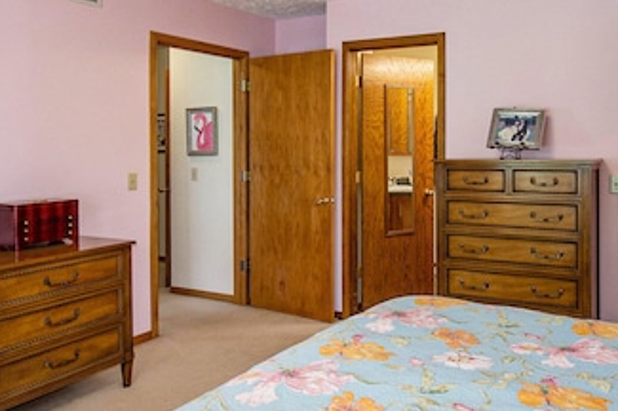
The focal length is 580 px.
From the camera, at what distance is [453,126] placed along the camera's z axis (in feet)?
13.3

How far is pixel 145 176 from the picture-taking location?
14.3 feet

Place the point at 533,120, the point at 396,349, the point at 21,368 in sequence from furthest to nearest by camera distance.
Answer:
the point at 533,120 → the point at 21,368 → the point at 396,349

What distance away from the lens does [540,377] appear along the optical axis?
1591 mm

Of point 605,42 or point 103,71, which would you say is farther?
point 103,71

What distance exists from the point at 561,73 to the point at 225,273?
335 cm

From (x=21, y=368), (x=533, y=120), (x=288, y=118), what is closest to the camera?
(x=21, y=368)

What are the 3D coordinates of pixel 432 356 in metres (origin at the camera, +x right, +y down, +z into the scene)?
(0.39, 0.46, 1.80)

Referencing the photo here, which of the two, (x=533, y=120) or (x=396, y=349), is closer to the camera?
(x=396, y=349)

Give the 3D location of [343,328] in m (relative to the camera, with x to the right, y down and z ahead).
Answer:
(0.13, 0.44, 2.16)

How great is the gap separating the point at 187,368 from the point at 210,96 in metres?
2.55

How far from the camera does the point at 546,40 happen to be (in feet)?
11.8

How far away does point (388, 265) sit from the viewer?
16.0 feet

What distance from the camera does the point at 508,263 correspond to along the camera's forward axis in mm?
3408

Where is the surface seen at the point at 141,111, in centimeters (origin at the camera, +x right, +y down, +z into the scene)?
(-116, -68, 430)

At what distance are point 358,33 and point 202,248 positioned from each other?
2.47 m

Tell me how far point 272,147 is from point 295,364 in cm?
330

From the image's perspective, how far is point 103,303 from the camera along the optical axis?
342cm

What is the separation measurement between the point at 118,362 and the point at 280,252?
1.71 meters

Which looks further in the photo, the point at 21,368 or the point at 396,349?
the point at 21,368

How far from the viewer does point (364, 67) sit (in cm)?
459

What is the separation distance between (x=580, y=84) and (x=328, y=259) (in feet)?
7.52

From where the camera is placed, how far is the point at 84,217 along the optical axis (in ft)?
13.2
